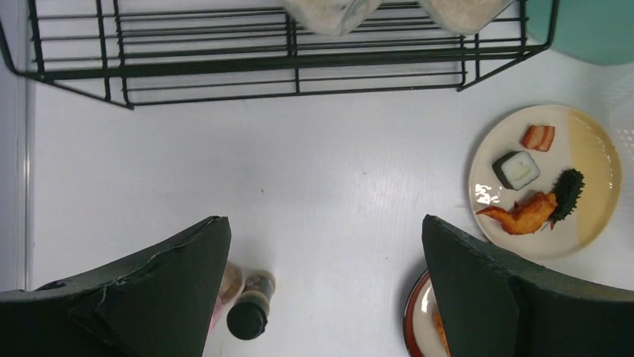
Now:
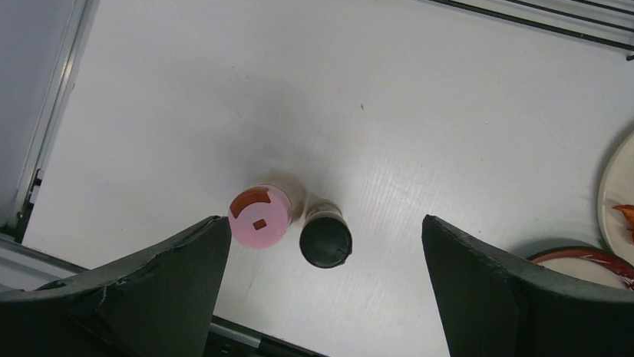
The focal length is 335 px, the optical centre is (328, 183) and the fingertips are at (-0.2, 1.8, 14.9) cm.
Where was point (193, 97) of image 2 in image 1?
[129, 222]
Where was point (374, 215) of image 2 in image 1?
[299, 269]
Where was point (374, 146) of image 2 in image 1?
[283, 217]
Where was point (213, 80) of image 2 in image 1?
[141, 205]
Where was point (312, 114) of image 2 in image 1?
[226, 207]
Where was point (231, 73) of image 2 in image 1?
[152, 196]
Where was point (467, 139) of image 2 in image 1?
[353, 190]
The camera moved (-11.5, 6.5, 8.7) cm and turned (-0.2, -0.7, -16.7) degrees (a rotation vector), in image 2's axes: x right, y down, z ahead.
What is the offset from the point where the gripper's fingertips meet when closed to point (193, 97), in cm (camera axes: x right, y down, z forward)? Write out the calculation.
Same point in image 1: (129, 222)
Lens distortion: small
Corrected for the turn = (129, 222) rotated by (0.2, 0.7, 16.7) degrees = (132, 163)
Disparity in y = 163 - 97 = 66 px
Pixels from centre = 163 - 183 = -20 px
Depth = (focal length * move down - pixels from centre * move ahead) / disparity = (335 * 6.5 - (-20) * 8.7) / 66 = (2177.5 - (-174)) / 66 = 2351.5 / 66 = 35.6 cm
Right of the camera = (x - centre x) * depth / focal length = (193 - 328) * 35.6 / 335 = -14.3 cm
Down from the camera = (y - centre y) * depth / focal length = (97 - 183) * 35.6 / 335 = -9.1 cm
Offset = (right, down, depth) - fingertips = (-14.3, -9.1, 35.6) - (-0.2, 1.8, 14.9) = (-14.1, -10.9, 20.7) cm
Between the fingers? no
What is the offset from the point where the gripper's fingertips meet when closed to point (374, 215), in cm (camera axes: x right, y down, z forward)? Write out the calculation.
Same point in image 1: (299, 269)
Lens distortion: small
Corrected for the turn = (299, 269) rotated by (0.2, 0.7, 16.7) degrees = (280, 256)
Disparity in x = 280 - 374 = -94 px
Pixels from centre = 280 - 328 = -48 px
Depth = (focal length * move right - pixels from centre * move ahead) / disparity = (335 * (-11.5) - (-48) * 8.7) / (-94) = (-3852.5 - (-417.6)) / (-94) = -3434.9 / (-94) = 36.5 cm
Right of the camera = (x - centre x) * depth / focal length = (374 - 328) * 36.5 / 335 = 5.0 cm
Down from the camera = (y - centre y) * depth / focal length = (215 - 183) * 36.5 / 335 = 3.5 cm
Offset = (right, down, depth) - fingertips = (5.0, 3.5, 36.5) - (-0.2, 1.8, 14.9) = (5.2, 1.7, 21.6) cm
Between the fingers? no
